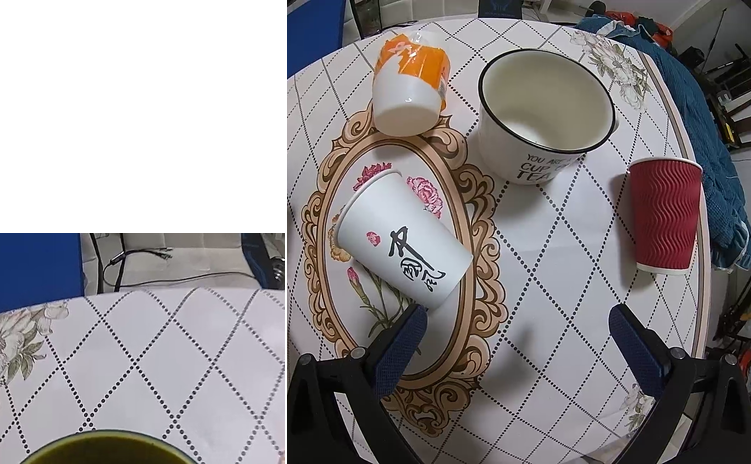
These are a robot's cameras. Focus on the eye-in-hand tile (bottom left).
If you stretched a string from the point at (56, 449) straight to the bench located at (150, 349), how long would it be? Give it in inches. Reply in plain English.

6.5 inches

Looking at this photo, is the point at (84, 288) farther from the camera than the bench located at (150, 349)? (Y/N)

Y

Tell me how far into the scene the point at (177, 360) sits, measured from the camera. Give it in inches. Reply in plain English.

Roughly 9.0 inches.

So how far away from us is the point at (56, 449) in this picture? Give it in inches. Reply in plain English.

I'd say 3.1 inches.

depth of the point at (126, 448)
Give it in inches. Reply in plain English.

Looks like 3.3 inches.

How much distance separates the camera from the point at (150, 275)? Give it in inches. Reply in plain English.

Maybe 30.6 inches.

